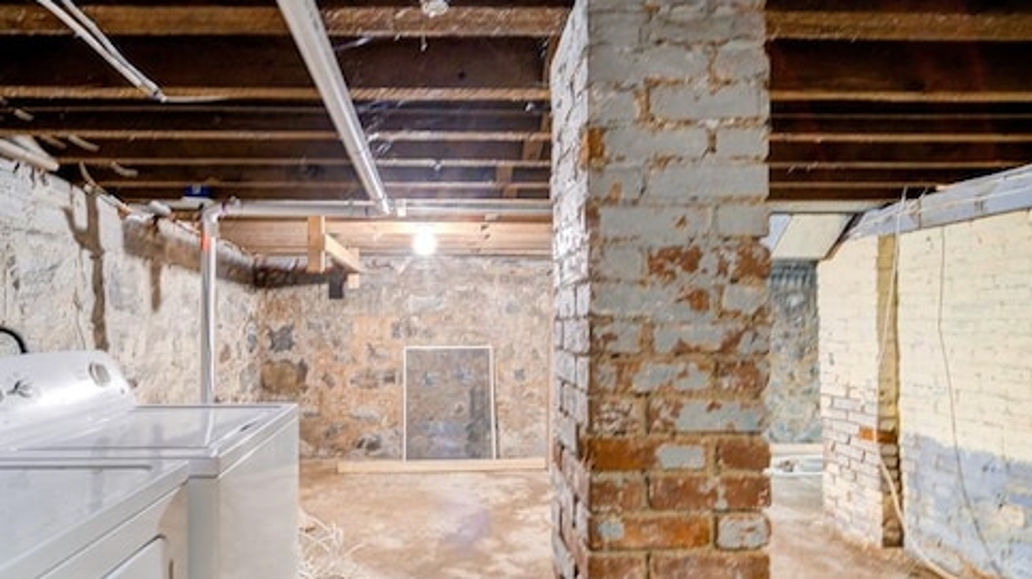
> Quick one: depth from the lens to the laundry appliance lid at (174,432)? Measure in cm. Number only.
124.4
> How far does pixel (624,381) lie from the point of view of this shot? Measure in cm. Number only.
107.3
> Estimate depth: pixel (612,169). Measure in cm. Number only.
108.0
